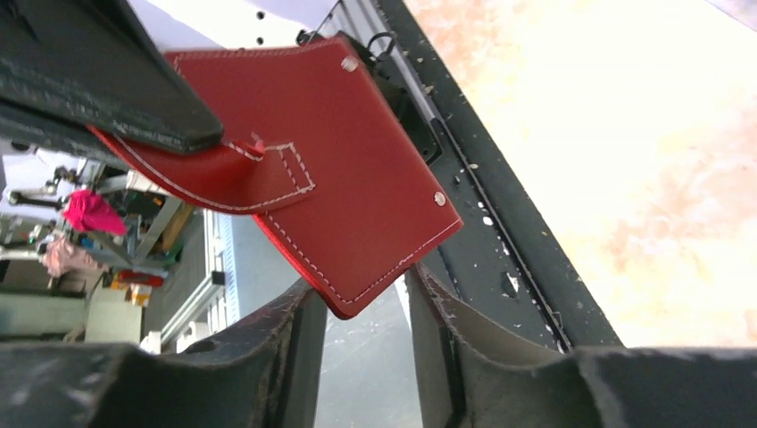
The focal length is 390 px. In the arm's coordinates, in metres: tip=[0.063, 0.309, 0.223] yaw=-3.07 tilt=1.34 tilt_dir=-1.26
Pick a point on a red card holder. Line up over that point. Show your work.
Red card holder: pixel (313, 167)
Going straight down, the gripper lands at: (574, 319)
Error right in the picture ≈ 0.015 m (as if seen from straight overhead; perspective puts the point's pixel left of the landing spot)
Error up in the picture ≈ 0.023 m
Picture right, in the arm's axes = (cos(yaw), sin(yaw)) = (cos(-3.07), sin(-3.07)) = (-0.997, -0.072)
Picture up, in the arm's axes = (-sin(yaw), cos(yaw)) = (0.072, -0.997)
Move = error right × picture right + error up × picture up = 0.015 × (-0.997, -0.072) + 0.023 × (0.072, -0.997) = (-0.013, -0.024) m
Target = tip + move = (0.063, 0.309) + (-0.013, -0.024) = (0.050, 0.285) m
Length of the move = √((-0.013)² + (-0.024)²) = 0.027 m
Lined up before the move (within 0.02 m)? 0.027 ≥ 0.02, so no
